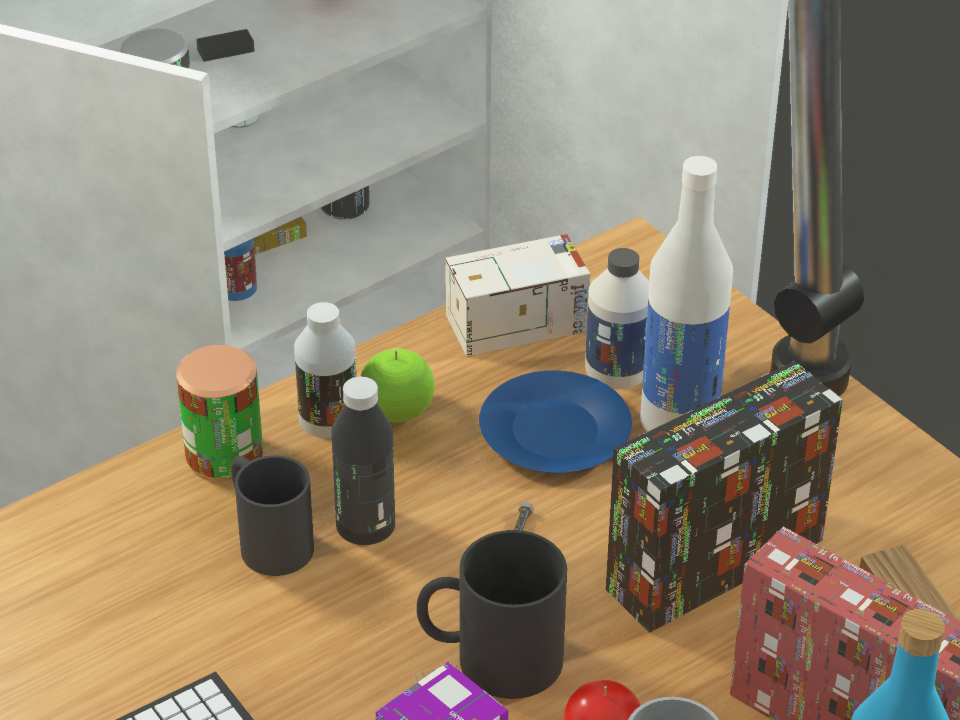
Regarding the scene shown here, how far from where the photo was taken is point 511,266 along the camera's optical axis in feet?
7.391

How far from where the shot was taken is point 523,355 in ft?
7.433

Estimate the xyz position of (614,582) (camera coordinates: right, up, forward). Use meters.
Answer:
(0.119, -0.197, 1.998)

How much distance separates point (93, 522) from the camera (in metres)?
2.081

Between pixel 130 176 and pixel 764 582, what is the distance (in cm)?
84.7

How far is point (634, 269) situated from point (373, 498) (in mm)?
349

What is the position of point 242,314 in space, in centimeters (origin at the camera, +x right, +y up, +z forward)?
(-32.4, 6.2, 307.5)

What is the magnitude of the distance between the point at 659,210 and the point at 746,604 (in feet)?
3.922

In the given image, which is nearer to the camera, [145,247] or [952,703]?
[952,703]

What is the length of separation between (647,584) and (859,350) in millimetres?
1458

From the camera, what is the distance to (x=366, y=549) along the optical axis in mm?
2056

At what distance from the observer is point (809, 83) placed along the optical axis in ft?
6.615

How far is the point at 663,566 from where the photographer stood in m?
1.933

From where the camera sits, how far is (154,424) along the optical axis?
253.0 centimetres

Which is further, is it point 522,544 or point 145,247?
point 145,247

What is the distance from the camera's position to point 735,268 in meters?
2.935

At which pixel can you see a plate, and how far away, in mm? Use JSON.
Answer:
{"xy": [555, 421], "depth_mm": 2184}

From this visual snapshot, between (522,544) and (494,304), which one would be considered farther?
(494,304)
